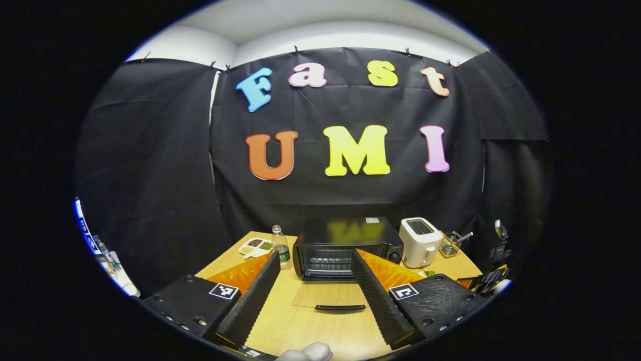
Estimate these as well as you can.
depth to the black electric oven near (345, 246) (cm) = 40.1
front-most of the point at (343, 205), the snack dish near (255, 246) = snack dish near (255, 246)
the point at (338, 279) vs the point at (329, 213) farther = point at (329, 213)
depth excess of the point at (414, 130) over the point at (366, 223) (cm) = 21.1
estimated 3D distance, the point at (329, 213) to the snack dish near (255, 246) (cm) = 42.3
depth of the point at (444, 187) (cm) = 71.1
